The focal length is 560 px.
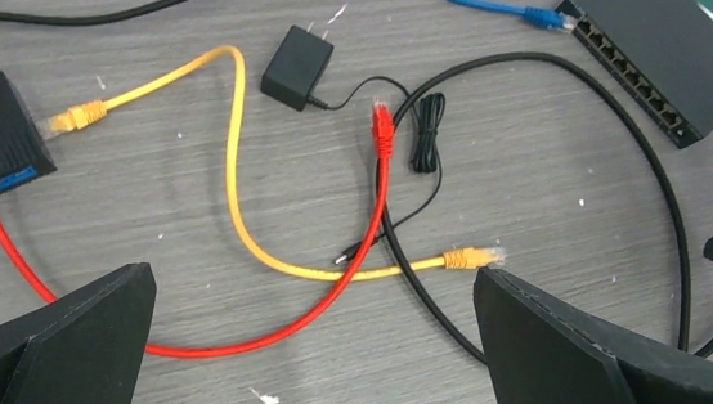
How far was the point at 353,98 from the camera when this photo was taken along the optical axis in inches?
16.60

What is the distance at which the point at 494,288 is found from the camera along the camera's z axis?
0.135 metres

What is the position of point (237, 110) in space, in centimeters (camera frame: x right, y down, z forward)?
(-7.7, -6.0, 35.7)

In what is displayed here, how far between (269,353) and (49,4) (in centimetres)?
29.3

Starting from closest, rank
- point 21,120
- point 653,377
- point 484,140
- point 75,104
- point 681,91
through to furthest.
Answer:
point 653,377, point 21,120, point 75,104, point 484,140, point 681,91

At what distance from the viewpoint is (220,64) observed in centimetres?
40.5

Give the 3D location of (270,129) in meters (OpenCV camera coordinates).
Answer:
(-0.062, -0.052, 0.399)

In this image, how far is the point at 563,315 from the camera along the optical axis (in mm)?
106

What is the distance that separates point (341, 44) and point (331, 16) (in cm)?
2.6

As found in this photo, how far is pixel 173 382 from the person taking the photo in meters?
0.336

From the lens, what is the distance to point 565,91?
0.470m

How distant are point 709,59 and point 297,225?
37.8 cm

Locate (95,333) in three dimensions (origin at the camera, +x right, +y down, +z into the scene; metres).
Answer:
(-0.053, 0.027, 0.108)

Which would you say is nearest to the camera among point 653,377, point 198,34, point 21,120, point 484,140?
point 653,377

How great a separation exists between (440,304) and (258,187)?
0.151 metres

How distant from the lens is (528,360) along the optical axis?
0.374 feet

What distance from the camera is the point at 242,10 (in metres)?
0.421

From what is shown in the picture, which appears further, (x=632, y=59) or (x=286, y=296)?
(x=632, y=59)

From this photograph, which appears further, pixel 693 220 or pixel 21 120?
pixel 693 220

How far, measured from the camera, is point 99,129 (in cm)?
37.0

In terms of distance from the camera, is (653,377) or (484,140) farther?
(484,140)

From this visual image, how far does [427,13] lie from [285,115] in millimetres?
154

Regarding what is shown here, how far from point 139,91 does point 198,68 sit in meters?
0.046
